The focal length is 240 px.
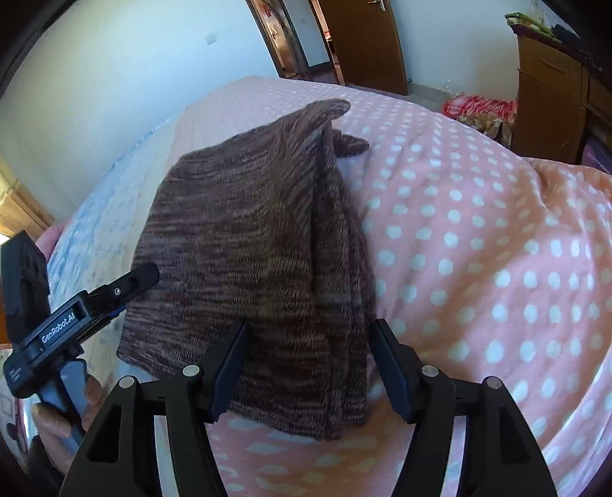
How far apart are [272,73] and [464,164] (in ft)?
7.539

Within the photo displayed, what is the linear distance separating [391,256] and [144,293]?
0.597ft

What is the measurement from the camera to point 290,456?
0.090 m

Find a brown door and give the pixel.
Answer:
(363, 42)

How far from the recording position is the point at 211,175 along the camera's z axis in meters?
0.183

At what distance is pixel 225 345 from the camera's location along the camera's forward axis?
85 mm

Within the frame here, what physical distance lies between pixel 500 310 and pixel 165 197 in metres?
0.266

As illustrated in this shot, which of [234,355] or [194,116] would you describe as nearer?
[234,355]

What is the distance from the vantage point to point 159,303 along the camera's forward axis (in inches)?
5.64

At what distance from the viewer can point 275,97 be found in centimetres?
41.4

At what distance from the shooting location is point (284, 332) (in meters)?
0.100

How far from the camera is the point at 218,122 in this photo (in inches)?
17.02

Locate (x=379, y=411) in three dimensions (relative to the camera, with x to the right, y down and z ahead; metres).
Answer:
(0.033, 0.069, 0.090)

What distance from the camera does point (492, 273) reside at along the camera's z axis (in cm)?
9.4

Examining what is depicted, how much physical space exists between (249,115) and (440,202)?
39.7 centimetres

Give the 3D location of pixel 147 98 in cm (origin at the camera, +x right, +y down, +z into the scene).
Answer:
(-140.3, -144.3, 129.0)

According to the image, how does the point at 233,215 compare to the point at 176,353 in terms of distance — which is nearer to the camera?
the point at 176,353
